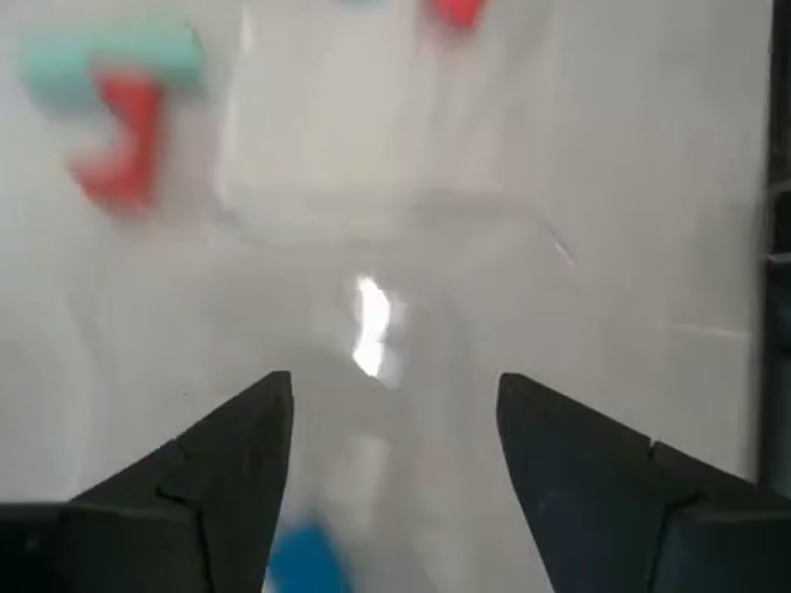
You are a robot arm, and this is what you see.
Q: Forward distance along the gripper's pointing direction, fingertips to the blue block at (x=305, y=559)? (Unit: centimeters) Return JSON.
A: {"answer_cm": 9.4}
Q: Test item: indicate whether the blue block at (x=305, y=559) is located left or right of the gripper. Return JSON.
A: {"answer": "left"}
